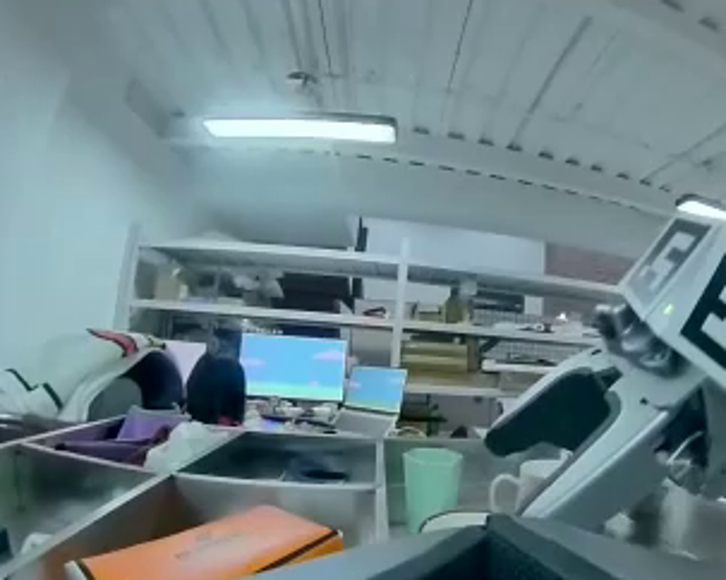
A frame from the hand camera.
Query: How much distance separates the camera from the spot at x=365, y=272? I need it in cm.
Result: ~284.4 cm
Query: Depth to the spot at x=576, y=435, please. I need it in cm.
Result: ~21.4 cm
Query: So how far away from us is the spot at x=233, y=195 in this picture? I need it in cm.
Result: ~333.7 cm
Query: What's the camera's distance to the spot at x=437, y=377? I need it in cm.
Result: ~230.6 cm
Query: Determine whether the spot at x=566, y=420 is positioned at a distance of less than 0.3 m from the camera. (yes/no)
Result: Yes
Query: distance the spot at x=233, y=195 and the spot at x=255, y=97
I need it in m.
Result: ~0.979 m
